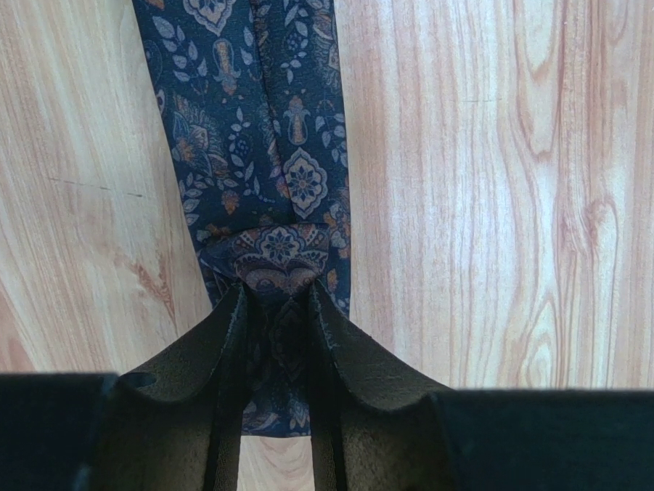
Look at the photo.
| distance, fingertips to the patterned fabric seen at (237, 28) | 7.9 centimeters |
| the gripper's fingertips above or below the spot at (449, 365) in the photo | above |
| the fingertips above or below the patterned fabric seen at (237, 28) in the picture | below |
